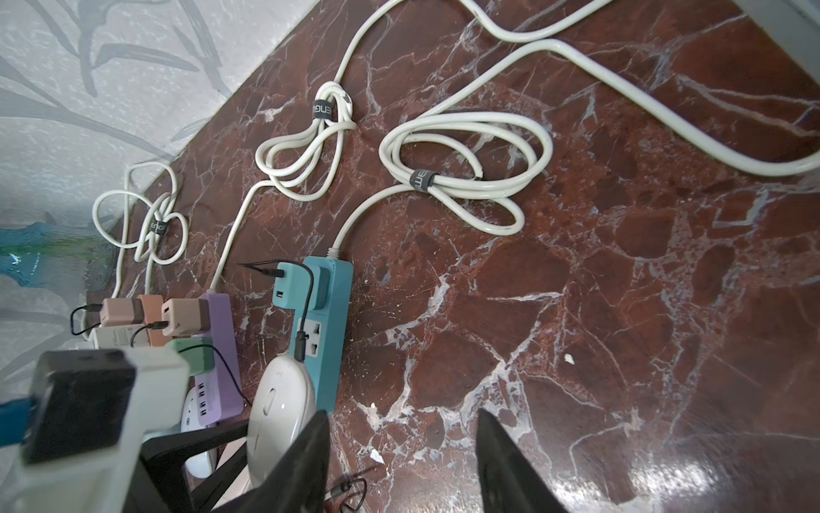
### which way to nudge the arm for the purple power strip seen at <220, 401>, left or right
left

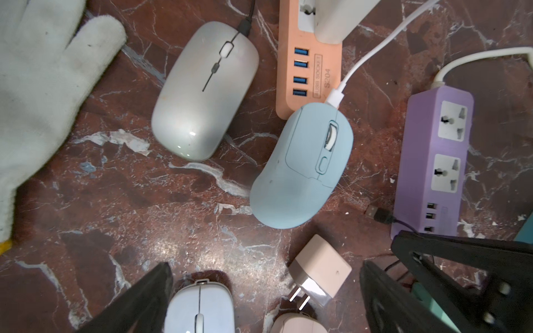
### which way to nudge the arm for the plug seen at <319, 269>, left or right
right

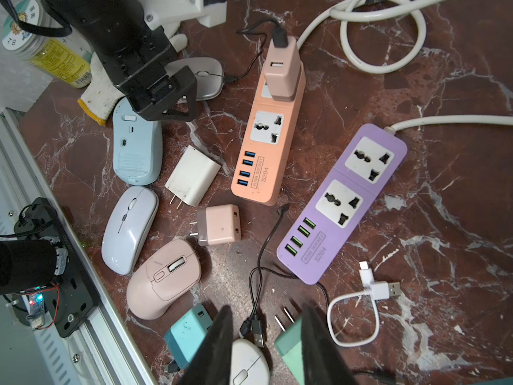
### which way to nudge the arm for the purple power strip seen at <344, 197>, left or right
right

